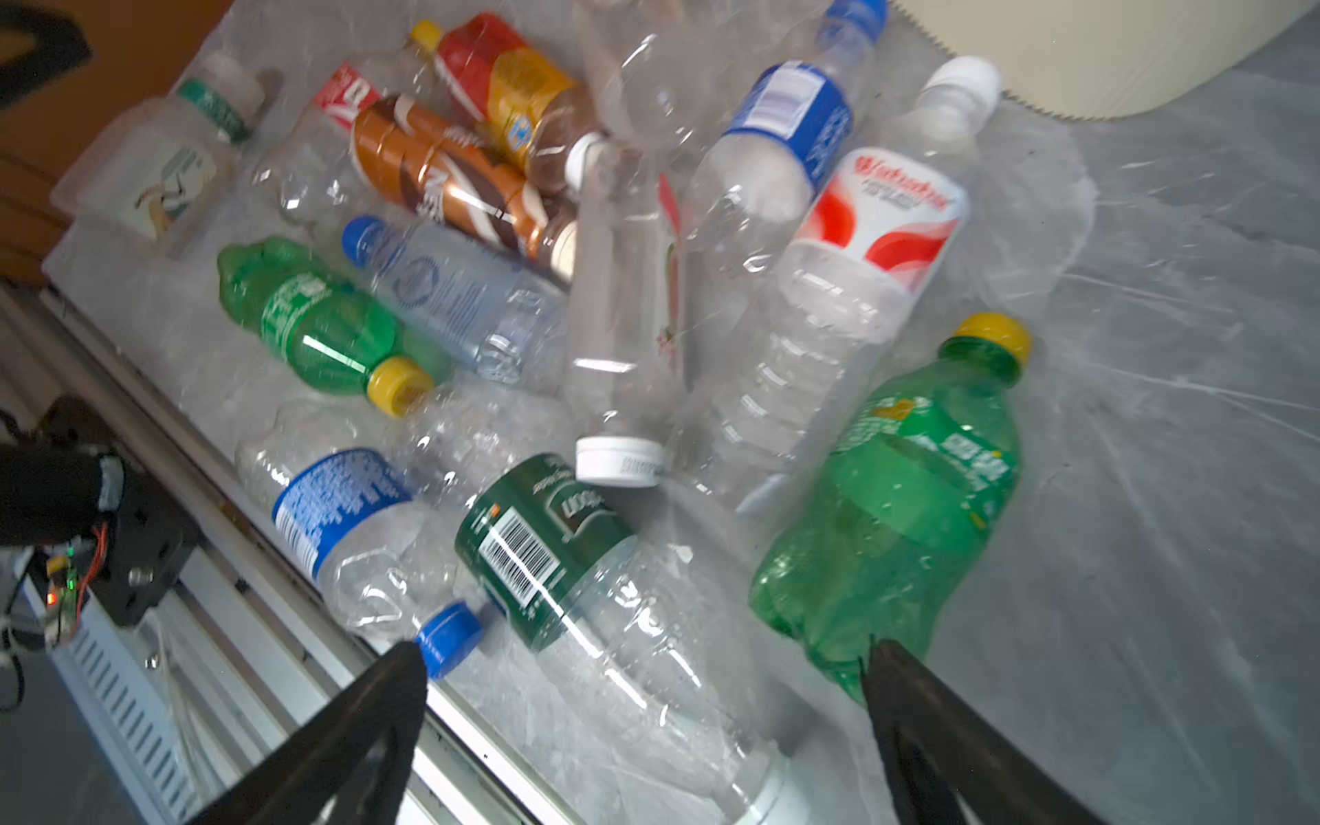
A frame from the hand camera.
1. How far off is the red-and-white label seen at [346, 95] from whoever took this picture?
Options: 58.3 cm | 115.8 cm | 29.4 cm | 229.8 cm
29.4 cm
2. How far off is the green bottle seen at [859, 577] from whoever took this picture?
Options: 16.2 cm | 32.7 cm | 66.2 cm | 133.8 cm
16.2 cm
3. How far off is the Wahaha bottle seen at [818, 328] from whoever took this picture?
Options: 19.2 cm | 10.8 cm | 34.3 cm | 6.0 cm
19.2 cm
